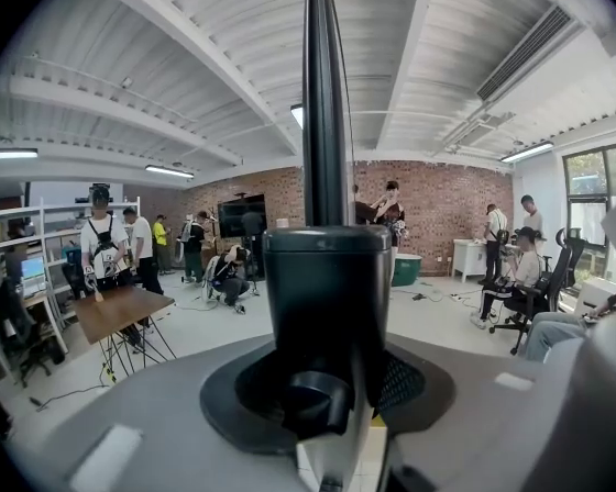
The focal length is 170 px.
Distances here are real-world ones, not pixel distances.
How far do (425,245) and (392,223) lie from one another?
4.556 feet

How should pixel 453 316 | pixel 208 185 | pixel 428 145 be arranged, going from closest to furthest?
pixel 453 316
pixel 428 145
pixel 208 185

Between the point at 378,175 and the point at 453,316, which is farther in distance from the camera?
the point at 378,175

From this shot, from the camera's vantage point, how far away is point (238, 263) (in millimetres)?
2307

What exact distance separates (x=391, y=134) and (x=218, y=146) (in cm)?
320.5

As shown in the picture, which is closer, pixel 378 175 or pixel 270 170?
pixel 378 175

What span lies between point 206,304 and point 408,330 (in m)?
2.730

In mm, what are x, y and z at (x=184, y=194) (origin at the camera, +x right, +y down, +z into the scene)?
(-3474, -1453, 4099)

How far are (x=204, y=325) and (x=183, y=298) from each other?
45.40 inches

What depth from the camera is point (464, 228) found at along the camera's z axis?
8.159 ft

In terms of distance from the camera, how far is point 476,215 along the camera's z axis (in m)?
2.369

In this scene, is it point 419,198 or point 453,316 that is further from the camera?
point 419,198

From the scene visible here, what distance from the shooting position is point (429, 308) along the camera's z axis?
5.677 ft

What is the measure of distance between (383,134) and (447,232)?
2189mm

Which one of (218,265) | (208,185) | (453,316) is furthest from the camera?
(208,185)

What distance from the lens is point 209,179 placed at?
3.805 metres

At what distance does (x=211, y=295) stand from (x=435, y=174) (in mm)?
4475

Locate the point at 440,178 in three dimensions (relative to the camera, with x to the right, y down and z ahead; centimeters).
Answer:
(250.8, -135.6, 252.3)

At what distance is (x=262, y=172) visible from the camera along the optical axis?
3.426m

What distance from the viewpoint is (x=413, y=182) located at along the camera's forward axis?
269.7 centimetres

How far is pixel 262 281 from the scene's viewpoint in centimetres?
324.3

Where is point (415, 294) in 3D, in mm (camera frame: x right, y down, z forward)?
(1612, 734, 2142)

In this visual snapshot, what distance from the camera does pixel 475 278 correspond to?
2.325 metres
